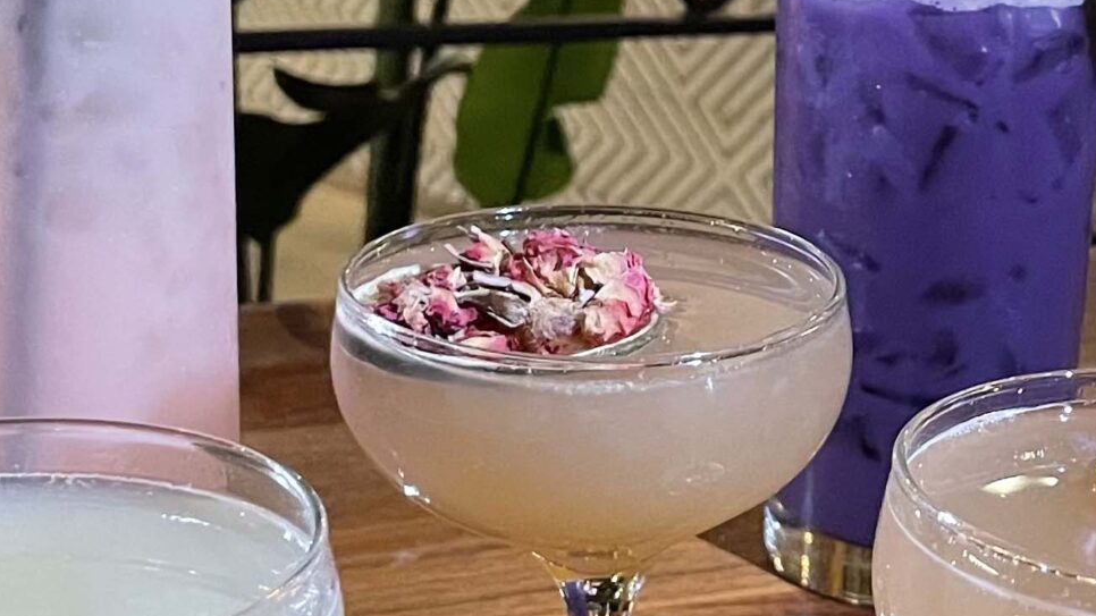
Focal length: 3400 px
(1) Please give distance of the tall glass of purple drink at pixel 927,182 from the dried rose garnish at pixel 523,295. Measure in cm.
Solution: The distance is about 12.7 cm.
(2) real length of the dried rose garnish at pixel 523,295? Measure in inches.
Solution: 2.2 in.
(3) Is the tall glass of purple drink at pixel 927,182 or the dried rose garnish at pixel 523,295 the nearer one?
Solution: It's the dried rose garnish.
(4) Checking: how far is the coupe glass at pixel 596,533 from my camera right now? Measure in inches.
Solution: The coupe glass at pixel 596,533 sits about 23.6 in away.
